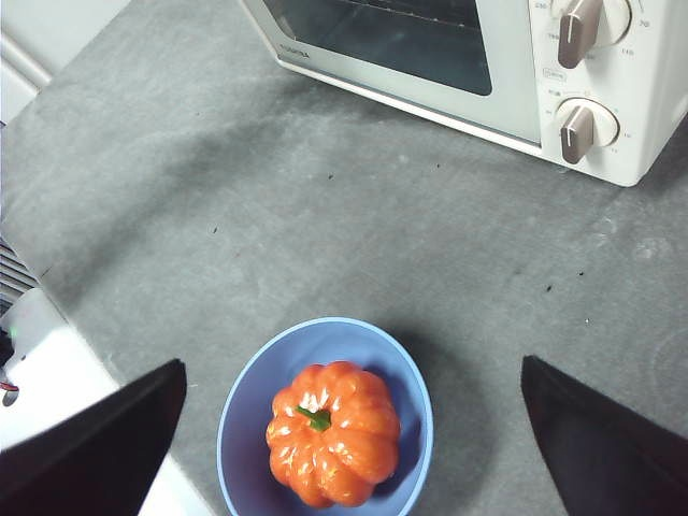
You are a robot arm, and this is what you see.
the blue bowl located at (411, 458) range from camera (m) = 0.297
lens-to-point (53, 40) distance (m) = 1.304
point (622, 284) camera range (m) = 0.307
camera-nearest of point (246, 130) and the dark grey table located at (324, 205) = dark grey table located at (324, 205)
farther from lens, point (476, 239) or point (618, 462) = point (476, 239)
